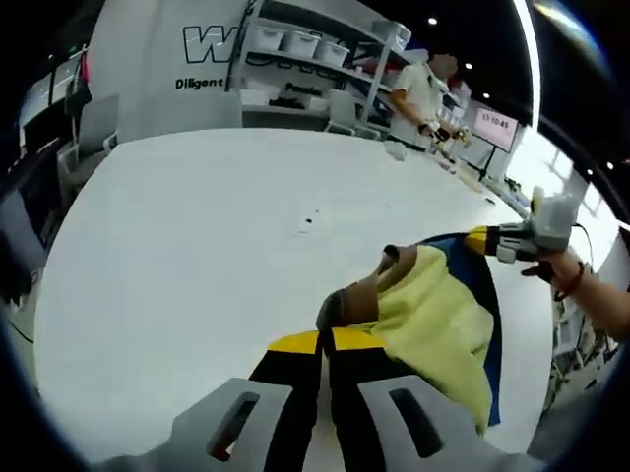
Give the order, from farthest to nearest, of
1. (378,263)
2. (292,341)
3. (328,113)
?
(328,113) → (378,263) → (292,341)

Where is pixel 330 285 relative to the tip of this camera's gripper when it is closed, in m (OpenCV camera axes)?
(0.015, 0.007, 0.115)

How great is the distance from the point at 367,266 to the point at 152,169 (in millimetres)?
487

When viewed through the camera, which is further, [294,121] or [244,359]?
[294,121]

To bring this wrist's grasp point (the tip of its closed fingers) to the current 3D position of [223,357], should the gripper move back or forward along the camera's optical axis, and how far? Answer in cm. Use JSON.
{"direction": "forward", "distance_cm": 2.1}

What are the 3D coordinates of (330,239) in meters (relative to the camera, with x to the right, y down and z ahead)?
(0.015, 0.005, 0.304)

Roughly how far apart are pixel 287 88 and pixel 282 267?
2.60 m

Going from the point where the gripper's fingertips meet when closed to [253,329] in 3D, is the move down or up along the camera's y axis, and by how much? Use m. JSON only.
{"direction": "down", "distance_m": 0.037}

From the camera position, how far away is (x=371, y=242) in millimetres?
325

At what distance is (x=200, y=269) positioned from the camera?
20.7cm

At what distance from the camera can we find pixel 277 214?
31.9cm

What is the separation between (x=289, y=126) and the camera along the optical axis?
2200mm

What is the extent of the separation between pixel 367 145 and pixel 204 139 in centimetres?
72.1

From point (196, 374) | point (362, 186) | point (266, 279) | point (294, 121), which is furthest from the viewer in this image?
point (294, 121)

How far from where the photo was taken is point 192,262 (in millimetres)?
211

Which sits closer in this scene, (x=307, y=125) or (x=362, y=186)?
(x=362, y=186)

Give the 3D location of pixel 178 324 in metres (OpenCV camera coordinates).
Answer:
(-0.134, 0.084, 0.153)

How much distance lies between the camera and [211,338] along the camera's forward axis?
155mm

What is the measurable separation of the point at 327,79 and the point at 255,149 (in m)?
2.52

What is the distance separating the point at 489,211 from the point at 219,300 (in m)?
1.10

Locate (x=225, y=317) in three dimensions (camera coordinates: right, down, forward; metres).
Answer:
(-0.091, 0.078, 0.176)

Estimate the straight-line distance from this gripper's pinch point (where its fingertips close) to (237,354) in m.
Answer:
0.09

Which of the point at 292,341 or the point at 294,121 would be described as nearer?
the point at 292,341

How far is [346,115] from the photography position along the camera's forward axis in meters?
1.87

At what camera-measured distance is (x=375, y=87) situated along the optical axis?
1887 mm

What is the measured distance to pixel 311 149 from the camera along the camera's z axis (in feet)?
2.05

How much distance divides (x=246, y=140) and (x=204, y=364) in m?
0.62
